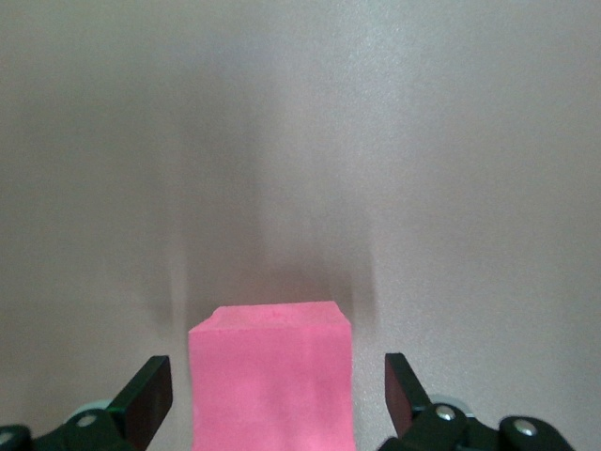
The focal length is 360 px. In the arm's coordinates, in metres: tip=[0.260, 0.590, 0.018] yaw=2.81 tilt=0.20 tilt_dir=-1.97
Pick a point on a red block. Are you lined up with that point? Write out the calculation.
Red block: at (269, 375)
Spot straight below the gripper: (278, 359)
Offset right in the picture ≈ -0.002 m
Offset up in the picture ≈ 0.005 m (measured in the arm's xy plane; from this camera angle, the point appears below the landing spot)
Picture right, in the arm's axes = (cos(yaw), sin(yaw)) = (cos(2.81), sin(2.81)) = (-0.946, 0.326)
Picture up, in the arm's axes = (-sin(yaw), cos(yaw)) = (-0.326, -0.946)
Move = offset right * picture right + offset up * picture up = -0.002 * (-0.946, 0.326) + 0.005 * (-0.326, -0.946) = (0.000, -0.005) m
Target = tip + move = (0.260, 0.590) + (0.000, -0.005) = (0.260, 0.585) m
Distance to move = sqrt(0.000^2 + (-0.005)^2) = 0.005 m
Lined up (within 0.02 m)? 0.005 < 0.02, so yes
